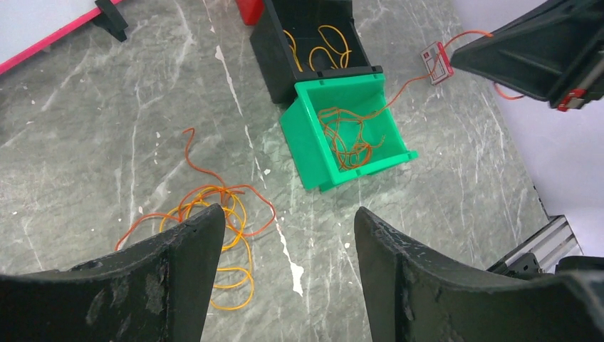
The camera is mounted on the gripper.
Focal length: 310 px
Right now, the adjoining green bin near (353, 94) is 30.2 cm from the gripper tips.
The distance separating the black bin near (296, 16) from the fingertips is 34.2 cm.
